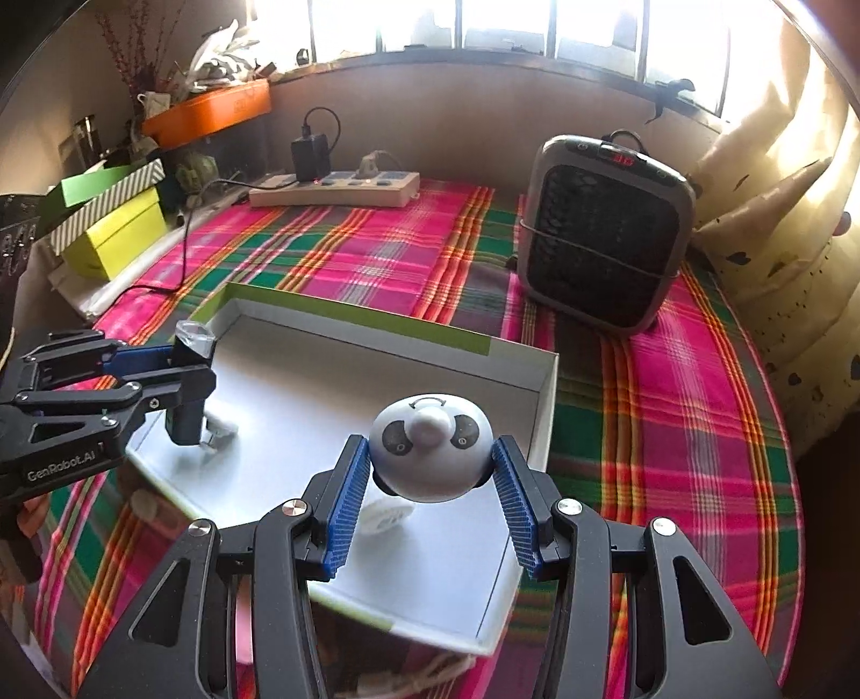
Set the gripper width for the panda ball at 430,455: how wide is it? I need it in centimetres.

4.3 centimetres

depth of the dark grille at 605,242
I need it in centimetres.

18.1 centimetres

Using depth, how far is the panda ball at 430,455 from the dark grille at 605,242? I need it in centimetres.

17.2 centimetres

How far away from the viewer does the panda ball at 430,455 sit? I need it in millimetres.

107 millimetres

